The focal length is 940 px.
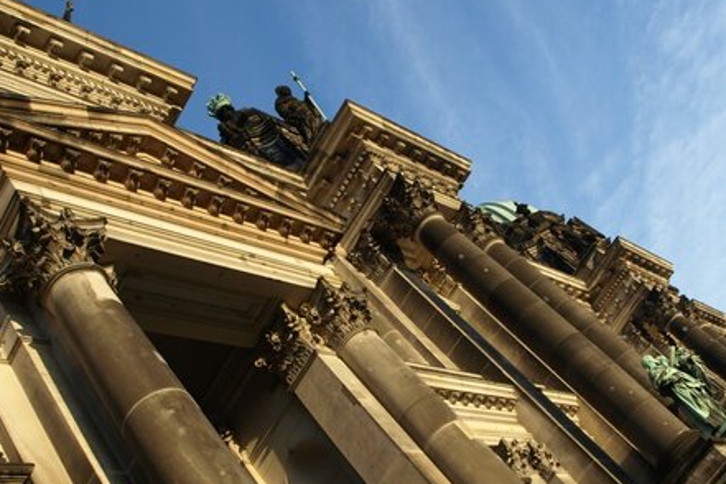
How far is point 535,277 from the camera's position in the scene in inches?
921

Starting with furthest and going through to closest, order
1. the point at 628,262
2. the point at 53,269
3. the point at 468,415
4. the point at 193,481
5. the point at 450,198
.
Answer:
the point at 628,262 > the point at 450,198 > the point at 468,415 > the point at 53,269 > the point at 193,481

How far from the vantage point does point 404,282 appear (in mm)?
22078

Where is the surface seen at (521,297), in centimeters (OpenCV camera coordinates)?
(362, 126, 2137)

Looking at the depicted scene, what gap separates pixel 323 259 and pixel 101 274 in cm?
591

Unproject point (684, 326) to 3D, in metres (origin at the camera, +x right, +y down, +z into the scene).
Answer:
(11.67, 3.08, 33.67)

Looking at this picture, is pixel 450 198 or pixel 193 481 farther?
pixel 450 198

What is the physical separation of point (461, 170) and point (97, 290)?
50.5 ft

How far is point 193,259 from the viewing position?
50.2 feet

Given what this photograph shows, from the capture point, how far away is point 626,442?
61.4ft

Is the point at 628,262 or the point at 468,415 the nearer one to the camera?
the point at 468,415

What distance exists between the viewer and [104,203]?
574 inches

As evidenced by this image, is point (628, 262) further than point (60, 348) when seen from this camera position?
Yes

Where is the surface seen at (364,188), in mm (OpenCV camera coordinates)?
(44, -1339, 23518)

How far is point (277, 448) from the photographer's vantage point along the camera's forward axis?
57.4ft

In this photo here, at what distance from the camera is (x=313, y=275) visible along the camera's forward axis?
17159 mm

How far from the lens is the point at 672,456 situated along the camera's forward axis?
1673 centimetres

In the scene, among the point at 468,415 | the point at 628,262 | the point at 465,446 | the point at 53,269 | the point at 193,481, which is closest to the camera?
the point at 193,481

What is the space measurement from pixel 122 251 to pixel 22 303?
2.00 metres

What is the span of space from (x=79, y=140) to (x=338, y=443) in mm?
6378

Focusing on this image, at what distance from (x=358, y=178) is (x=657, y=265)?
55.0 ft

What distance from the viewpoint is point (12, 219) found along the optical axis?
12.8m

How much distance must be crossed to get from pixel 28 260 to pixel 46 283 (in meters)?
0.46
